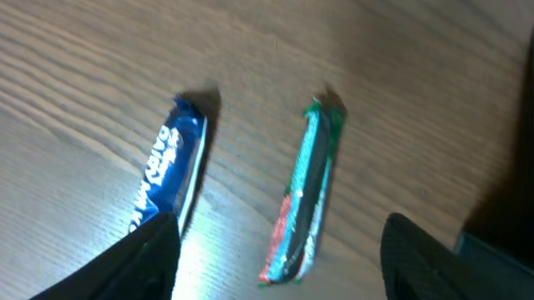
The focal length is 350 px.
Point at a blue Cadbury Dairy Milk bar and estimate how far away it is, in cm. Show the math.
Location: (169, 183)
Edge pixels: (147, 162), (197, 177)
Size in pixels = √((197 − 147)² + (177 − 162)²) = 52 px
Physical size ≈ 3.7 cm
Depth = focal length × physical size ÷ size in pixels = 350 × 3.7 ÷ 52 = 24.9 cm
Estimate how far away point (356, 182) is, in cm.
26.8
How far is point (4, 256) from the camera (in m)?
0.270
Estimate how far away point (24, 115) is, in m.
0.274
